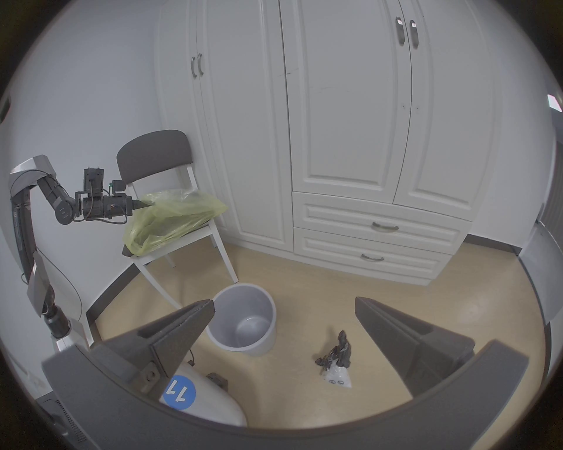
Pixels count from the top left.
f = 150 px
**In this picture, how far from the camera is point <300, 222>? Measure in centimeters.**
70.0 centimeters.

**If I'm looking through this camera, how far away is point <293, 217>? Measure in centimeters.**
70.0 centimeters.

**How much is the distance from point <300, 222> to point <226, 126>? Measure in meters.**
0.538 meters.

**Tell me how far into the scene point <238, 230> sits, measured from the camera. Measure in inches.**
36.1 inches.

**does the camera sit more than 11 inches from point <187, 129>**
Yes.

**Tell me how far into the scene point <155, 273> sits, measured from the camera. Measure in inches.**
33.1 inches.

